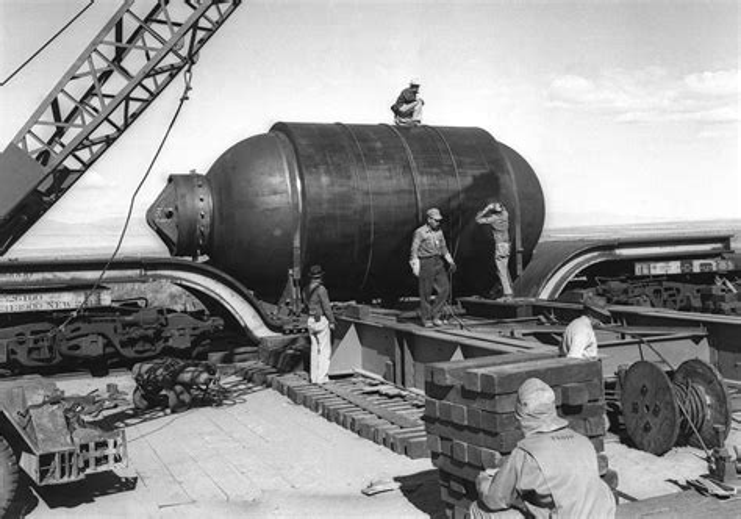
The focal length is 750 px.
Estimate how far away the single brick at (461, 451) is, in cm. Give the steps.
Edge pixels: (460, 441), (460, 461)
Real size ~ 14.1 cm
Size in the image = 461 - 441 = 20 px
Depth = focal length * real size / size in the image = 750 * 14.1 / 20 = 528.8 cm
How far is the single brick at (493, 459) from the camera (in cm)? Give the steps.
Edge pixels: (480, 458), (503, 458)
Real size ~ 14.5 cm
Size in the image = 503 - 480 = 23 px
Depth = focal length * real size / size in the image = 750 * 14.5 / 23 = 472.8 cm
